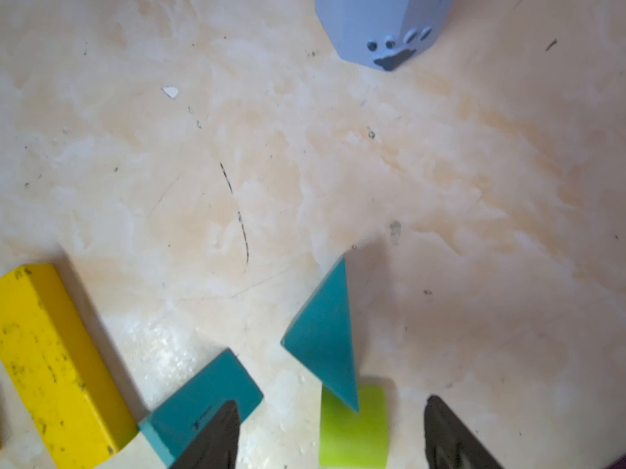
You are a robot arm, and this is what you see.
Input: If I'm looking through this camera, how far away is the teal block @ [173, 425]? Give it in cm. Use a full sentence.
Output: The teal block @ [173, 425] lies at roughly 11.9 cm from the camera.
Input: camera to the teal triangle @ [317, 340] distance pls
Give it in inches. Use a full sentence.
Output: The teal triangle @ [317, 340] is at a depth of 4.5 in.
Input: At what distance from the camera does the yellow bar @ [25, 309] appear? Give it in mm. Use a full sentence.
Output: In camera coordinates, the yellow bar @ [25, 309] has a depth of 130 mm.
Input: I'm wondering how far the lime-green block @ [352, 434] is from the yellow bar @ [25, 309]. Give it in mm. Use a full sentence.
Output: Measured in 3D, the distance from the yellow bar @ [25, 309] to the lime-green block @ [352, 434] is 153 mm.
